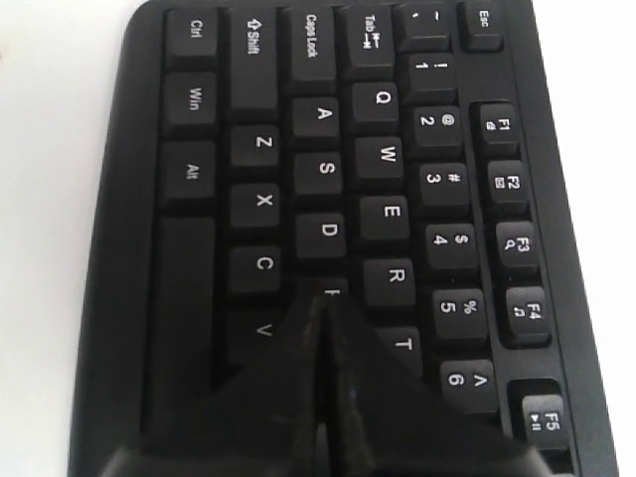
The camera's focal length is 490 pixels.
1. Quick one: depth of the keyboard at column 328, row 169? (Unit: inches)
roughly 5.9 inches
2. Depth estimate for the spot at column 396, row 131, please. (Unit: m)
roughly 0.156 meters
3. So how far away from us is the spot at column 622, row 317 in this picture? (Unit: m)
roughly 0.158 meters
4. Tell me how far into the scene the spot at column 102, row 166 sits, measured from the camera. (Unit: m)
roughly 0.156 meters
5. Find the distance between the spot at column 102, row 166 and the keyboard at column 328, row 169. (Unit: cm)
roughly 7.2 centimeters
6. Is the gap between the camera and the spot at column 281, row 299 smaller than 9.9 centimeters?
no
